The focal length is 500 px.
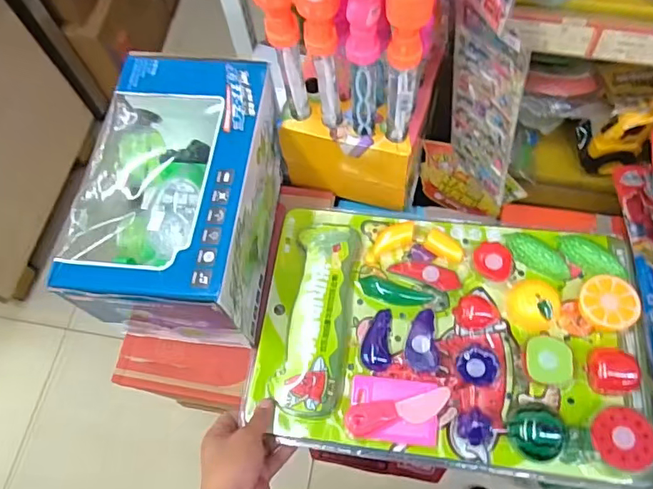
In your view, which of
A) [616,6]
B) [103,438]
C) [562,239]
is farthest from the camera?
[103,438]

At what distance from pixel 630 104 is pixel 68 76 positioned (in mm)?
1543

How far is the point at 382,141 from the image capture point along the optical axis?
56.5 cm

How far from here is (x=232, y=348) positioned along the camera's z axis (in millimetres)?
610

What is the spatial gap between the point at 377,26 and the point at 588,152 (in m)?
0.405

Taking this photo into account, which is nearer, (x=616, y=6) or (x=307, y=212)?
(x=616, y=6)

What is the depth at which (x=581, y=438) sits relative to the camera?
50.4 centimetres

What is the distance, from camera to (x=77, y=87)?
63.27 inches

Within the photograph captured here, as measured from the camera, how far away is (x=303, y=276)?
24.31 inches

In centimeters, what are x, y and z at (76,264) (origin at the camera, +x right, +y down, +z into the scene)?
(-23.1, 1.9, 47.0)

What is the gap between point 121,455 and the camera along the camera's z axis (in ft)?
5.227

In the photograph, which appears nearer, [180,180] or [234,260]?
[234,260]

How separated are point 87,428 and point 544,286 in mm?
1462

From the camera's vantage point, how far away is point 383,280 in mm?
620

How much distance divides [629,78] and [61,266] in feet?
2.264

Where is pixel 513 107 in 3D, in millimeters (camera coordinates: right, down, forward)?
(176, -129, 470)

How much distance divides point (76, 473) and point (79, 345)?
376 millimetres

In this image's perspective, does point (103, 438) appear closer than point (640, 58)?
No

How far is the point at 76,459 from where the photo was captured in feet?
4.934

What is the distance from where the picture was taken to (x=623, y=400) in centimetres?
51.8

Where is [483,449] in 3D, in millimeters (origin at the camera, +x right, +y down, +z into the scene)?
(164, 214, 517)

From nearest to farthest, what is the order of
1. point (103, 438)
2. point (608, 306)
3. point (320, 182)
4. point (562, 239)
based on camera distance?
point (608, 306) < point (562, 239) < point (320, 182) < point (103, 438)

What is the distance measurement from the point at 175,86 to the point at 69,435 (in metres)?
1.319
